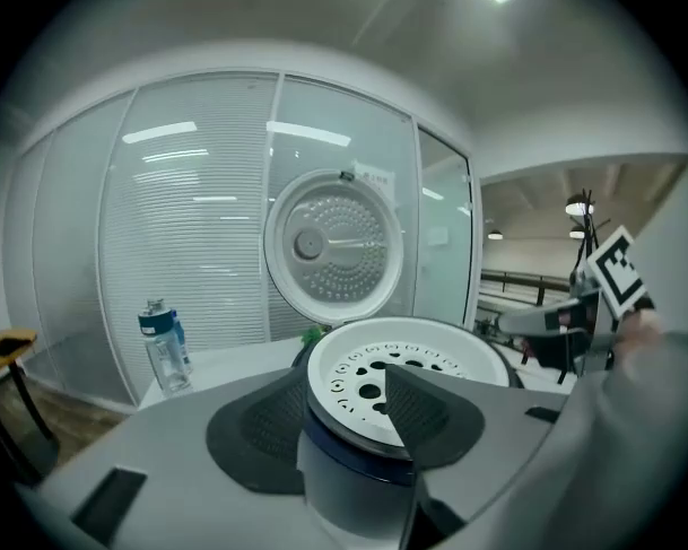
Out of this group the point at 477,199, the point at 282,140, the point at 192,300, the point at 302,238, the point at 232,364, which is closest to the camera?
the point at 302,238

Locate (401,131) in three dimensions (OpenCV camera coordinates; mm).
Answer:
(468, -1187, 1141)

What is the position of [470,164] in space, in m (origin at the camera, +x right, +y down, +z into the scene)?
(1.462, -1.308, 1.533)

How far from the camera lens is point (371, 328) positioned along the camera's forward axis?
0.262m

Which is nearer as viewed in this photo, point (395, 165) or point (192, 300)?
point (192, 300)

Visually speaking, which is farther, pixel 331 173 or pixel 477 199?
pixel 477 199

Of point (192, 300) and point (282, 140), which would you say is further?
point (282, 140)

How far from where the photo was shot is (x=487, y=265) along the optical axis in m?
4.092

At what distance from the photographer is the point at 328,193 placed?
0.906 ft

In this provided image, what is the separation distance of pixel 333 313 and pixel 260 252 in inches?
29.80

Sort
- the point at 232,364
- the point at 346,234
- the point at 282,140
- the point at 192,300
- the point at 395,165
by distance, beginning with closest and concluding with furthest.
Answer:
the point at 346,234, the point at 232,364, the point at 192,300, the point at 282,140, the point at 395,165

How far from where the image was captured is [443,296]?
1.660m

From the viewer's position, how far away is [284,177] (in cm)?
87.5

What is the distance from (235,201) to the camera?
0.789 meters

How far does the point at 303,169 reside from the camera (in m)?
0.910

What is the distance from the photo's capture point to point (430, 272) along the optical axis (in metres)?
1.523

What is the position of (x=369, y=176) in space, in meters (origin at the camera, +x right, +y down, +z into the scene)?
(0.173, -0.666, 1.066)

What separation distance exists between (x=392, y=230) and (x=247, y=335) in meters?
0.957

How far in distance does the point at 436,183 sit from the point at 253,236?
162.9 centimetres

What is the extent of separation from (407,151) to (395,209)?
1.749 ft

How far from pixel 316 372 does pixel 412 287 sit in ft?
4.294

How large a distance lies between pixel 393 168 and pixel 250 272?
1.203 metres

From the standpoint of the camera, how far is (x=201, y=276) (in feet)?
2.486
